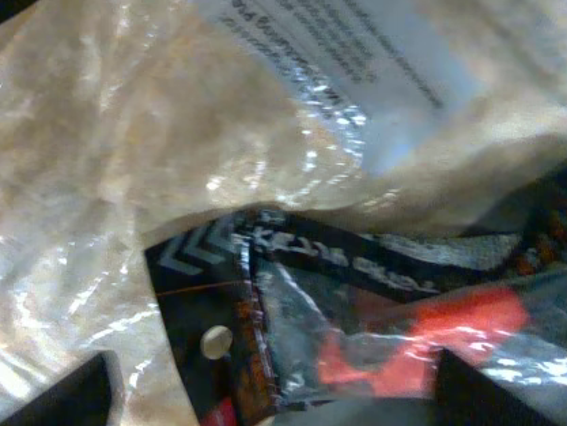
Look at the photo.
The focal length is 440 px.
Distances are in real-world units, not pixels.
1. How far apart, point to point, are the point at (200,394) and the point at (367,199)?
~7.7 centimeters
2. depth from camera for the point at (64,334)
The point at (64,334) sits about 14.4 centimeters away.
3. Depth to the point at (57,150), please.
Around 13.8 centimeters.
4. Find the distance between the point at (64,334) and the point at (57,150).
About 6.0 centimeters, straight-line.
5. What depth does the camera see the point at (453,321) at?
The camera is 12.4 centimeters from the point at (453,321).
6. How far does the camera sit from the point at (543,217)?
It's about 13.1 centimeters away.
